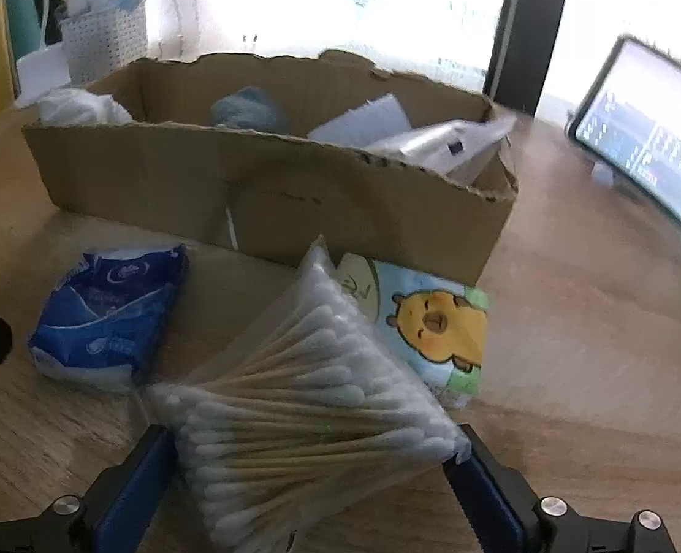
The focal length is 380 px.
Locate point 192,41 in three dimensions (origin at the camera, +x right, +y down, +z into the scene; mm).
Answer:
(-237, -407, 516)

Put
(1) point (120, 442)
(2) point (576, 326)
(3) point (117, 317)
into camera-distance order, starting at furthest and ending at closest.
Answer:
(2) point (576, 326) → (3) point (117, 317) → (1) point (120, 442)

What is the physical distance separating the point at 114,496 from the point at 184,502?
0.044 m

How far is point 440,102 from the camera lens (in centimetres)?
21.1

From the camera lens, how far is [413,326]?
132 millimetres

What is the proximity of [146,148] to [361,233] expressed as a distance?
100mm

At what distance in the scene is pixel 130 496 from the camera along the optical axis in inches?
2.61

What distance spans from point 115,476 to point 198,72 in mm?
259

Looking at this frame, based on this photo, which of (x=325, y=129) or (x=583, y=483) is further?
(x=325, y=129)

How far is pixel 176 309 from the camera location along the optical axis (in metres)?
0.155

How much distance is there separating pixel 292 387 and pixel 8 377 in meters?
0.140

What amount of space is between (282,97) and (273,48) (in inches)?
14.85

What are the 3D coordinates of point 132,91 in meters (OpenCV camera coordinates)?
(-0.154, -0.148, 0.234)

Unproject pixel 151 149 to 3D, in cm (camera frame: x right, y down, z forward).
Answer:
(-8.0, -5.7, 14.2)

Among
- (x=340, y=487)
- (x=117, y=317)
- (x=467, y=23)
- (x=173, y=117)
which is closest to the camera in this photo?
(x=340, y=487)

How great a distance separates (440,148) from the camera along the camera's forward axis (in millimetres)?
143

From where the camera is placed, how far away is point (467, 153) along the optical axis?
0.490ft

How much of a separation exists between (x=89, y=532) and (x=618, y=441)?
19.9 centimetres

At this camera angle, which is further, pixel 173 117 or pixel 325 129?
pixel 173 117

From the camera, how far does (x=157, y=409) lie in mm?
102

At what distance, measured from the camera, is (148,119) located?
26.1 cm

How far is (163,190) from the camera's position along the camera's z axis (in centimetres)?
16.0

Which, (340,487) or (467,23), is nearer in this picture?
(340,487)
